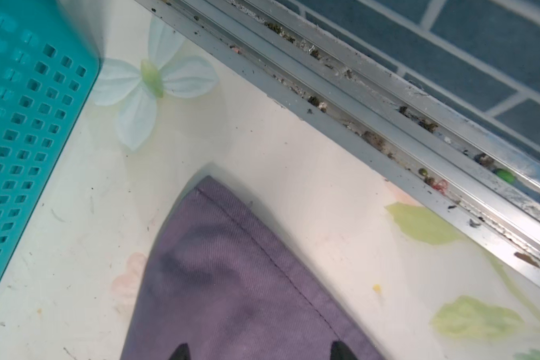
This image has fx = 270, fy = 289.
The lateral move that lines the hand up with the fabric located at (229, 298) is 0.6 inches to the left.
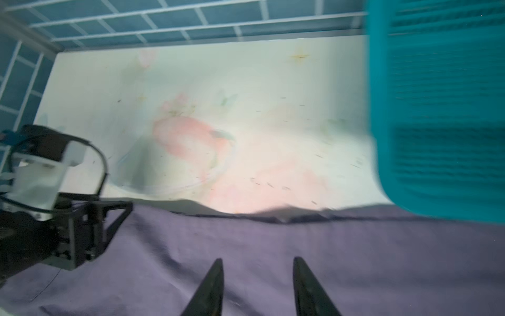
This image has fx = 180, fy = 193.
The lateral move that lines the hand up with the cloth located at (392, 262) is 6.9 inches to the right.
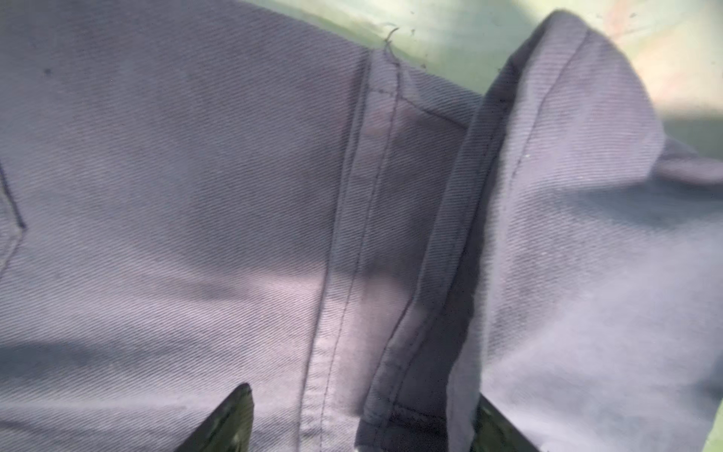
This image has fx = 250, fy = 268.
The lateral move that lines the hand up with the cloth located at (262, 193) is 1.6 inches to the left.
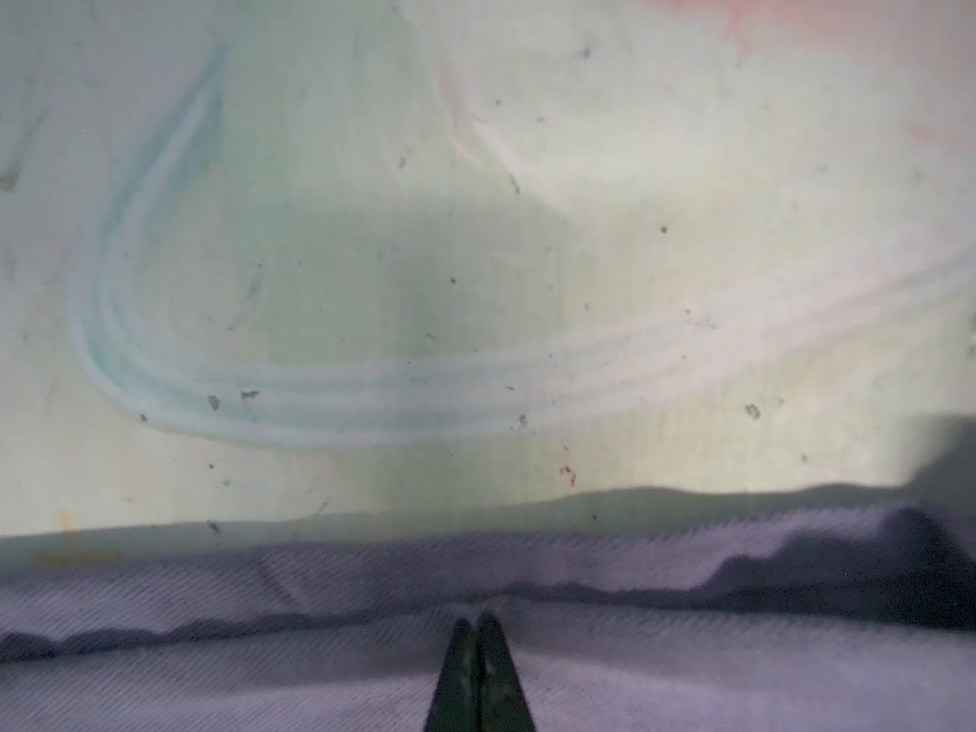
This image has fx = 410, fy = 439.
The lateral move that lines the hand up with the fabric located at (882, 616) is 3.6 inches to the right.
